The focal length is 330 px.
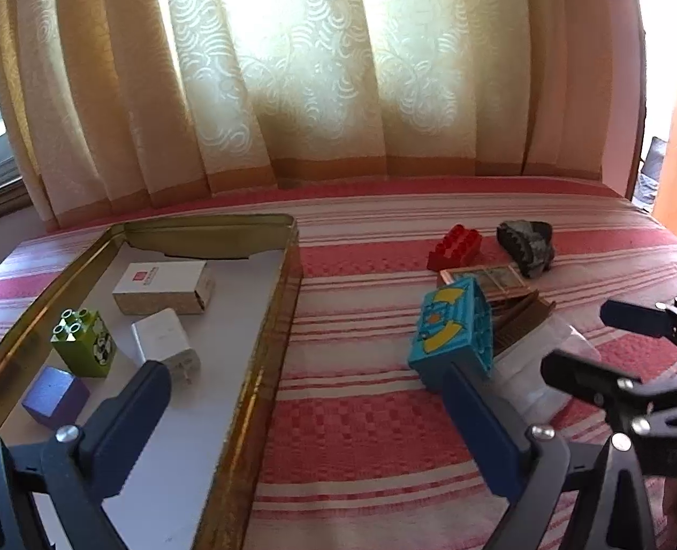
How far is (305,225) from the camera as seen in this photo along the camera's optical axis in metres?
0.361

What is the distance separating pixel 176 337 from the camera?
18.7 centimetres

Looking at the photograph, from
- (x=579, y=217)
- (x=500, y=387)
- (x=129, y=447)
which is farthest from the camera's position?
(x=579, y=217)

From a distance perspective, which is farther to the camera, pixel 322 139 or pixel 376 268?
pixel 322 139

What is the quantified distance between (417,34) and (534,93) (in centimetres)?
22.7

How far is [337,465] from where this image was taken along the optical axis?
0.490ft

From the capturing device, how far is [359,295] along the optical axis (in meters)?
0.263

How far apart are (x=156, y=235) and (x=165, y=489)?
0.239m

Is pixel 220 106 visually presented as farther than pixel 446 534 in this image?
Yes

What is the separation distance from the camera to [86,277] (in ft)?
0.771

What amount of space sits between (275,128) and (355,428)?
393mm

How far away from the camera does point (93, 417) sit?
65mm

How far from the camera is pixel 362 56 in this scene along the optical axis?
34.2 cm

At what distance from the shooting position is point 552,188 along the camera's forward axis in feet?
1.522

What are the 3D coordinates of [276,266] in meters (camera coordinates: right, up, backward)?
(-0.054, 0.007, -0.280)

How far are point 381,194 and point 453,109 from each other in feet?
0.556

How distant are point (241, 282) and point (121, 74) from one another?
319mm

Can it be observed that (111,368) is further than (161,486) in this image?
Yes

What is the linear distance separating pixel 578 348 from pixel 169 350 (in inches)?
10.52

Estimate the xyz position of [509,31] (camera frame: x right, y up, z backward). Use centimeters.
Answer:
(27.0, 35.9, -33.9)

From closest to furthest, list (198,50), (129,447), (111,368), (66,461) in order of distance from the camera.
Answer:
(66,461) < (129,447) < (111,368) < (198,50)

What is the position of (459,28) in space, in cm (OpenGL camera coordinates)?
(17.4, 32.8, -32.6)

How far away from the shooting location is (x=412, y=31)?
0.339 meters
